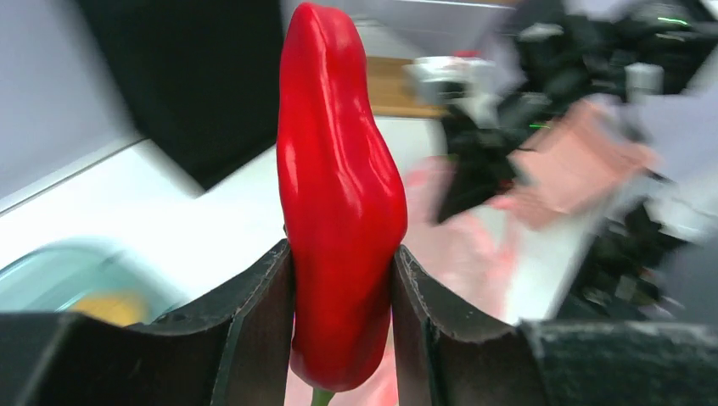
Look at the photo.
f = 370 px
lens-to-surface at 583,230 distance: 0.67 m
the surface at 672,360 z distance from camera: 0.03 m
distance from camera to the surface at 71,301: 0.47 m
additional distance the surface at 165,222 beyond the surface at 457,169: 0.18 m
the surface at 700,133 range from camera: 0.69 m
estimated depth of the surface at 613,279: 0.61 m
